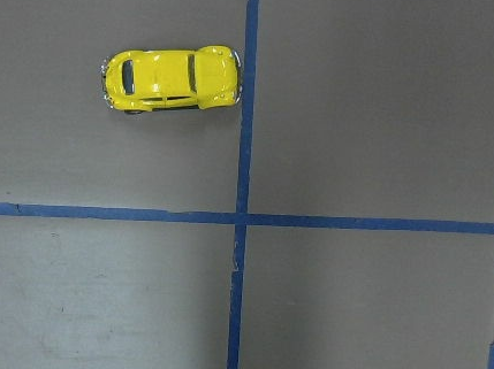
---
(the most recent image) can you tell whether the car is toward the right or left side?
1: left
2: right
1
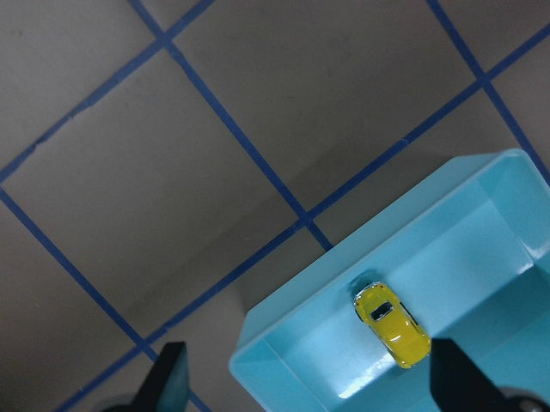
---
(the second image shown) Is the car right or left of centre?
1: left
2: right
2
